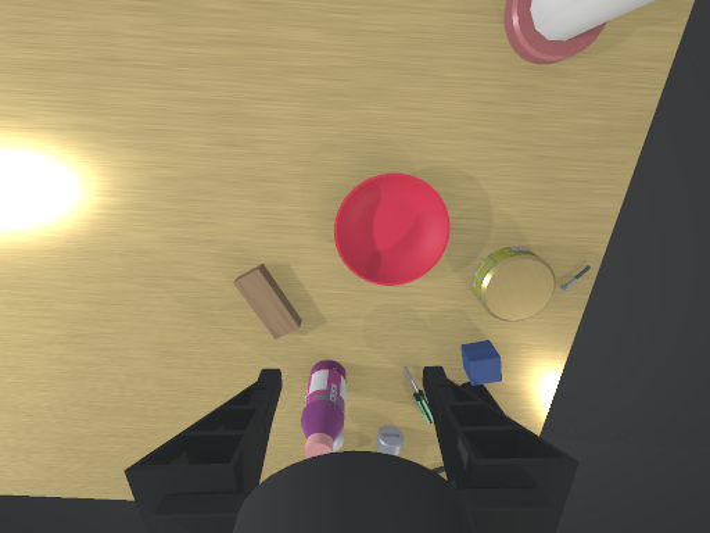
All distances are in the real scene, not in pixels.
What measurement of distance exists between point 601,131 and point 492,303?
0.212m

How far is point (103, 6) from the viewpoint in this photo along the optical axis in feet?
0.988

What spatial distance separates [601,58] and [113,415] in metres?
0.759

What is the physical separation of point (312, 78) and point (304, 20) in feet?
0.159

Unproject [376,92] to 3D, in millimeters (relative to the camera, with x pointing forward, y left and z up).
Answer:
(326, -22, 176)

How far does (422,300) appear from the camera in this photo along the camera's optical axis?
41.1 cm

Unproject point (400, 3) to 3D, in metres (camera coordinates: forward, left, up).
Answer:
(0.299, -0.042, 0.244)

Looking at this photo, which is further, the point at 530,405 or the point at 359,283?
the point at 530,405

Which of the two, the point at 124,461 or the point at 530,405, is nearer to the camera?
the point at 530,405

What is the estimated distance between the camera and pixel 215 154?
0.348 metres

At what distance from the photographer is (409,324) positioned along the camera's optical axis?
42.4 cm

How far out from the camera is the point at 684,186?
1.106m

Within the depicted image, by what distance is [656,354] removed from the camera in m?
1.357

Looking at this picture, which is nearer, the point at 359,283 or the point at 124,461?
the point at 359,283

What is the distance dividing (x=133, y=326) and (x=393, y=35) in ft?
1.517

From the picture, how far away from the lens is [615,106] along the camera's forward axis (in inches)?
12.95

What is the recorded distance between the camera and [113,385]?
463 millimetres
